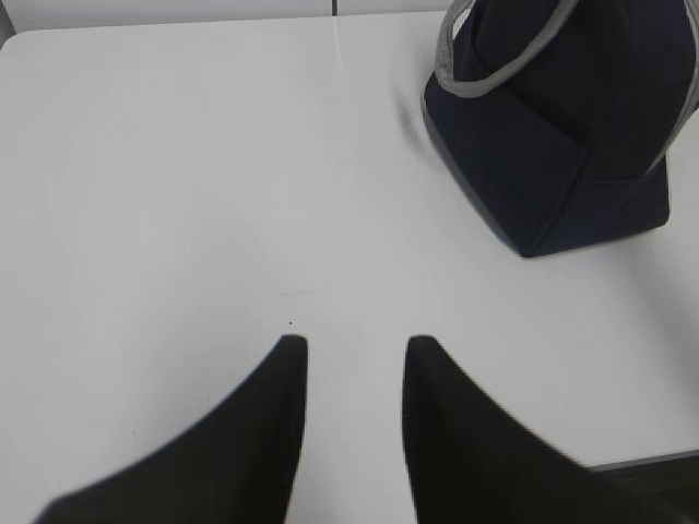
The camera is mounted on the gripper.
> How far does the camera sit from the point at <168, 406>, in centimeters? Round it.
The camera is 37 centimeters from the point at <168, 406>.
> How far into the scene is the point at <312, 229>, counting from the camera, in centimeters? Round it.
46 centimeters or so.
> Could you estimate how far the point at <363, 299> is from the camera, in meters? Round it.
0.42 meters, roughly.
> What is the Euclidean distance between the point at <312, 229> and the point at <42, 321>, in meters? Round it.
Approximately 0.22 meters.
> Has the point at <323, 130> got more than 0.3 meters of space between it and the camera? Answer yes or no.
Yes.
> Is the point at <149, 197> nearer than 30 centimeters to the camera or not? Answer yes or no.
No.
